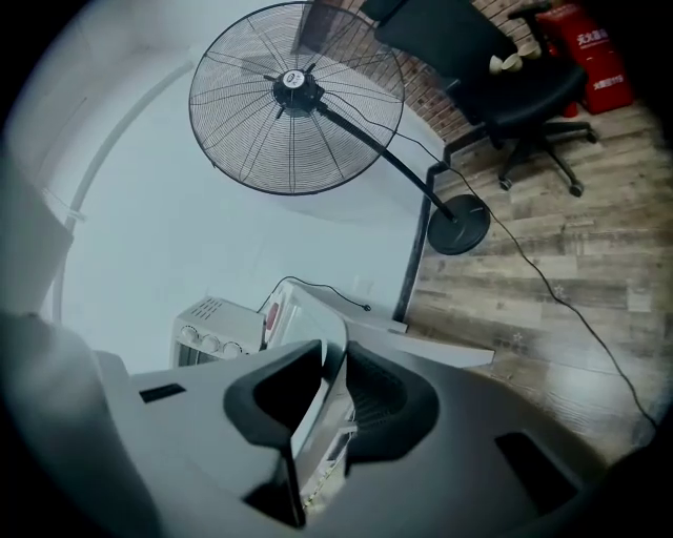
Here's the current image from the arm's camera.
- direct distance the point at <372, 218>–the point at <379, 184> (centimetres): 22.7
- camera distance the point at <379, 184> minus the point at <390, 135> (centimetres): 39.5
- dist the point at <423, 166> to the point at <404, 268> (centimetres): 83.8
- camera range to the point at <347, 308> (centimetres): 77.1
- camera depth of the point at <423, 166> (centimetres): 102.5
- nearest to cam (the point at <239, 287>|the point at <372, 218>): point at <239, 287>
- camera-to-point at <404, 268> distance (centimetres): 93.0
